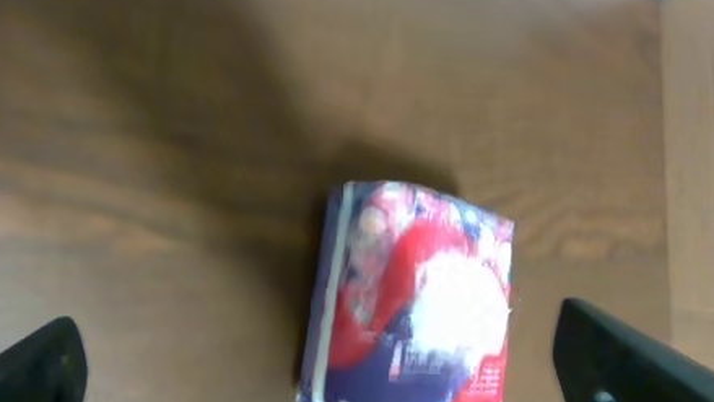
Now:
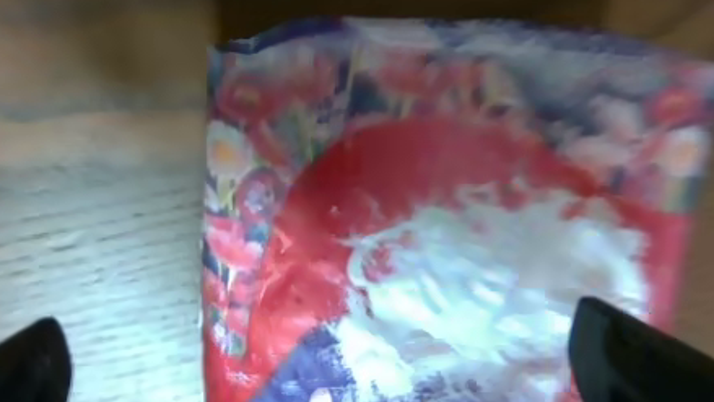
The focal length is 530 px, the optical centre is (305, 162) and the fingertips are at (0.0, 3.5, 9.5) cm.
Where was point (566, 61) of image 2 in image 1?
[471, 208]
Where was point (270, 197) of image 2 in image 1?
[389, 242]
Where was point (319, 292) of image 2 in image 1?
[405, 289]
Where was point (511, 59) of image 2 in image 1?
[457, 204]
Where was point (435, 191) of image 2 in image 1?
[441, 249]
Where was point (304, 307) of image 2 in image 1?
[399, 296]
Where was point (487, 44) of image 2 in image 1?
[449, 197]
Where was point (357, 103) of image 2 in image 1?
[418, 209]
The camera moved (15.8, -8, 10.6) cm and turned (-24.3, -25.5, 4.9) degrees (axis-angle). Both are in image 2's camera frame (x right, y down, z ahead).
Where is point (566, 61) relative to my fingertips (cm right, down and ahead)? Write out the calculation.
In image 1: (471, 208)
Lens distortion: small
Without the rotation = (471, 208) rotated by (24.3, 25.5, -4.9) degrees = (822, -86)
Shift in x = 822 − 566 = 256 px
Pixels from centre = 822 − 305 = 517 px
Depth = (focal length × move right − pixels from centre × move ahead) / shift = (530 × 15.8 − 517 × 10.6) / 256 = (8374 − 5480.2) / 256 = 2893.8 / 256 = 11.3 cm
Right of the camera = (x − centre x) × depth / focal length = (566 − 305) × 11.3 / 530 = 5.6 cm
Down from the camera = (y − centre y) × depth / focal length = (61 − 162) × 11.3 / 530 = -2.2 cm
From the fingertips = (right, down, depth) − fingertips = (5.6, -2.2, 11.3) − (0.0, 3.5, 9.5) = (5.6, -5.7, 1.8) cm
Would closing now pinch that exact spot? no
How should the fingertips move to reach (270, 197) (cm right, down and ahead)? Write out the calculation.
In image 1: (389, 242)
Lens distortion: small
Without the rotation = (389, 242) rotated by (24.3, 25.5, -4.9) degrees = (679, -20)
Shift in x = 679 − 270 = 409 px
Pixels from centre = 679 − 305 = 374 px
Depth = (focal length × move right − pixels from centre × move ahead) / shift = (530 × 15.8 − 374 × 10.6) / 409 = (8374 − 3964.4) / 409 = 4409.6 / 409 = 10.8 cm
Right of the camera = (x − centre x) × depth / focal length = (270 − 305) × 10.8 / 530 = -0.7 cm
Down from the camera = (y − centre y) × depth / focal length = (197 − 162) × 10.8 / 530 = 0.7 cm
From the fingertips = (right, down, depth) − fingertips = (-0.7, 0.7, 10.8) − (0.0, 3.5, 9.5) = (-0.7, -2.8, 1.3) cm
Would closing now pinch that exact spot? no
